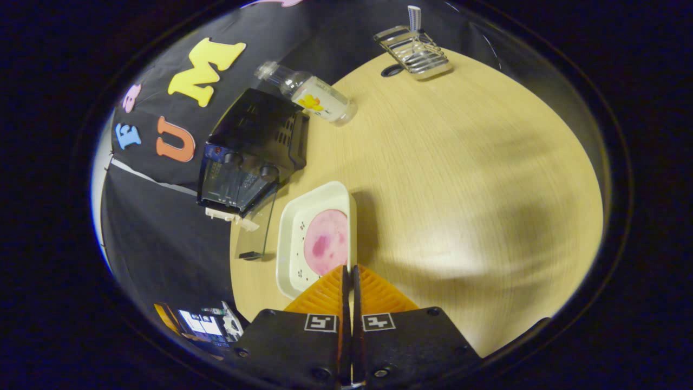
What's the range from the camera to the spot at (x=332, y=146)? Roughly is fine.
26 cm
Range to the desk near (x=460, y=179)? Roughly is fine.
12 cm
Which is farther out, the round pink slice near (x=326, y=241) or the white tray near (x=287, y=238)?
the white tray
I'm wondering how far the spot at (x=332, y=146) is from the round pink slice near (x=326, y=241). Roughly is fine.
17 cm
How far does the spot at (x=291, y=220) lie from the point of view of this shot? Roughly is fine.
24 cm
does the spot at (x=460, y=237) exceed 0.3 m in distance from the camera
no
